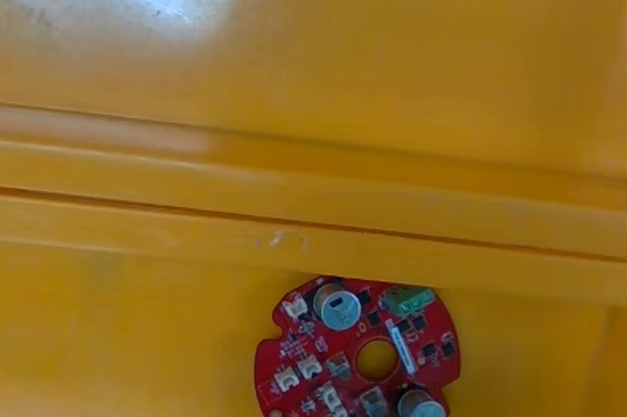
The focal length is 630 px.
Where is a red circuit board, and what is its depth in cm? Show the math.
Location: (430, 342)
Opposite edges: (255, 362), (449, 383)
Apparent size = sqrt((449 - 255)^2 + (383 - 362)^2) = 195 px
Actual size ≈ 8.9 cm
Distance from the camera = focal length * actual size / apparent size = 630 * 8.9 / 195 = 28.8 cm
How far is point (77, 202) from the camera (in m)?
0.193
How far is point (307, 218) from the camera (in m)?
0.195
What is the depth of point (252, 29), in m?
0.239
